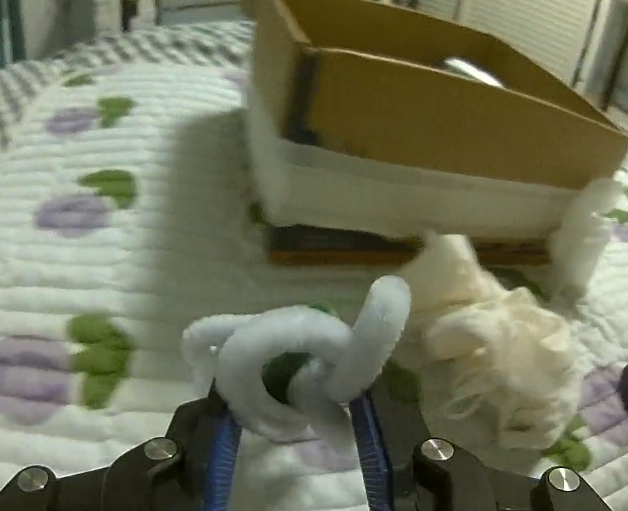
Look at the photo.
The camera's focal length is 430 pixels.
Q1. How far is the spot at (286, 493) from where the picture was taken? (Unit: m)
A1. 0.145m

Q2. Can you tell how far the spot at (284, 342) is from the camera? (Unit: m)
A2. 0.094m

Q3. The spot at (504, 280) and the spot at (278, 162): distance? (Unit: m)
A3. 0.152m

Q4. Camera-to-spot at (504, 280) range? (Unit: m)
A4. 0.238m

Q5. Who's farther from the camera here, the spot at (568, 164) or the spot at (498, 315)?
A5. the spot at (568, 164)

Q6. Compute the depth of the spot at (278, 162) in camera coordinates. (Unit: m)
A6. 0.180m

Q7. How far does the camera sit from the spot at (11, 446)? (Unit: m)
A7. 0.128m

